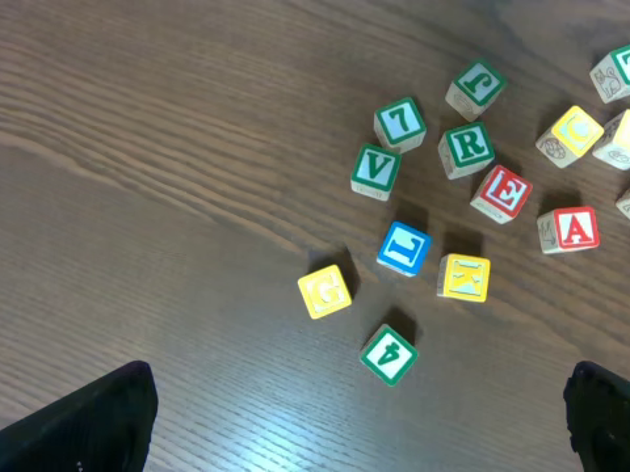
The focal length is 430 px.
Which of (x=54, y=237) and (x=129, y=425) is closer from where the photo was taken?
(x=129, y=425)

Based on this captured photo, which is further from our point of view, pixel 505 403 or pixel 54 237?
pixel 54 237

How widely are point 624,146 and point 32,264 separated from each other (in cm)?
45.9

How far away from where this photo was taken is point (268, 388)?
321 millimetres

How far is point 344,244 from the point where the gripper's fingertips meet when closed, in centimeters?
23.8

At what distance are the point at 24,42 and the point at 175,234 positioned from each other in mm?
217

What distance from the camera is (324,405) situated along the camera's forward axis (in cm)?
31.5

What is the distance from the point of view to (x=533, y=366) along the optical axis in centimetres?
30.2

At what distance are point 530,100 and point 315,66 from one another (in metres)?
0.179

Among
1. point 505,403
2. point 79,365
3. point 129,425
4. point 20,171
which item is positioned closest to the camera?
point 129,425

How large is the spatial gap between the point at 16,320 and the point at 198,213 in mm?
161

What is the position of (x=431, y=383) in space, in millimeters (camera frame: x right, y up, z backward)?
(86, -110, -309)

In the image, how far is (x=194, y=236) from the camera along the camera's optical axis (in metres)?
0.344

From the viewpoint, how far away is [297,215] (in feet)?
1.108

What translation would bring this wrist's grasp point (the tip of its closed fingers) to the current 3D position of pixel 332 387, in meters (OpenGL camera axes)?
(0.005, -0.079, -0.221)

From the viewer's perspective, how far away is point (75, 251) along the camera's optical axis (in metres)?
0.353

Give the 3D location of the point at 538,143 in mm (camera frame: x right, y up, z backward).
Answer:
(176, 73, -319)

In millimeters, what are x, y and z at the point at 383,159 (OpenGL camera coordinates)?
(50, 55, -305)

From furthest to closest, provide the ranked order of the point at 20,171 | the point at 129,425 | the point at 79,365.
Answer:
the point at 20,171, the point at 79,365, the point at 129,425

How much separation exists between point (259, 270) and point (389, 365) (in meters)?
0.121

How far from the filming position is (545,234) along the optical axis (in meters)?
0.304

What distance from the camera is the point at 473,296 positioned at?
0.285 metres

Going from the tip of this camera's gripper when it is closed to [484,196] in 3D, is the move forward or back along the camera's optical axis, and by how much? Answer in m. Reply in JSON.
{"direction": "forward", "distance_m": 0.199}

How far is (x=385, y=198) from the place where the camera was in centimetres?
32.3

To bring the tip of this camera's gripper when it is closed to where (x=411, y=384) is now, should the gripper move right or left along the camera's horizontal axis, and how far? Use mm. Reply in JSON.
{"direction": "right", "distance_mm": 63}

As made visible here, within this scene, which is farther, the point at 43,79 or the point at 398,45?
the point at 43,79

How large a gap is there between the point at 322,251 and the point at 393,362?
0.099 metres
